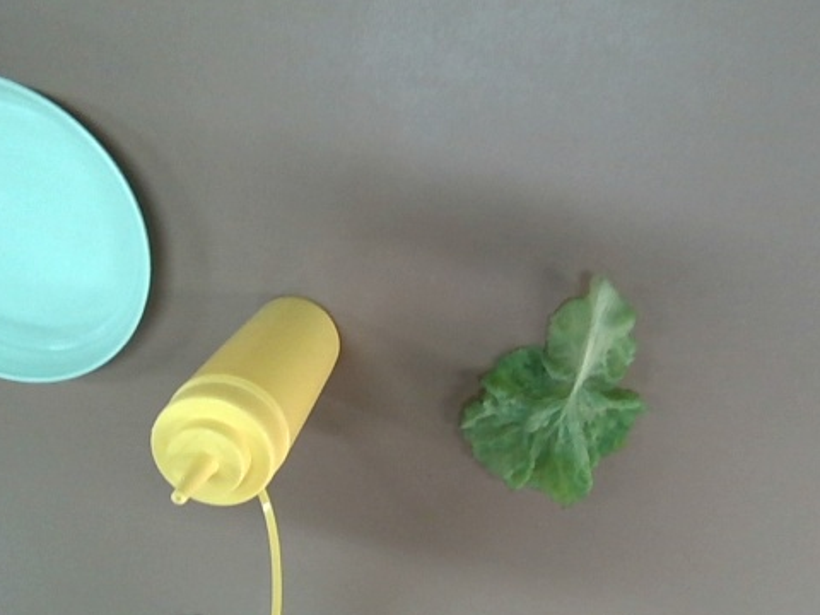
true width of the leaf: 13.9 cm.
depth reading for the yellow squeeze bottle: 30.7 cm.
